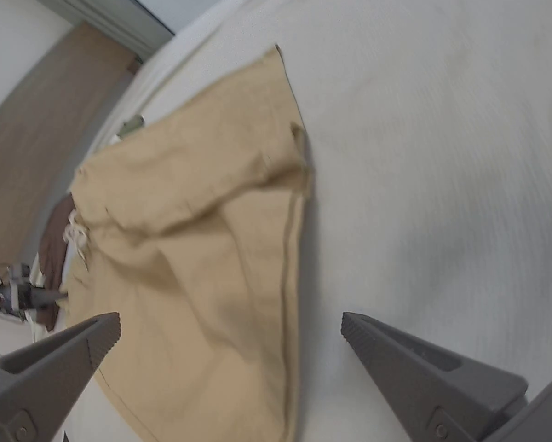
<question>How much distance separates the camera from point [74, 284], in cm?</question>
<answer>33.7 centimeters</answer>
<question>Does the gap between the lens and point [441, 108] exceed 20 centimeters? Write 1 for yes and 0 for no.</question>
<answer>0</answer>
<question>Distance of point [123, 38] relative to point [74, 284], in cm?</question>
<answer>133.4 centimeters</answer>
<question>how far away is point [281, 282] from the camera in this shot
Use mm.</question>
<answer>122 millimeters</answer>
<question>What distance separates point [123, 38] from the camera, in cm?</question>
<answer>90.1 centimeters</answer>
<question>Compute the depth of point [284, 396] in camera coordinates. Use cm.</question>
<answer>11.1 centimeters</answer>
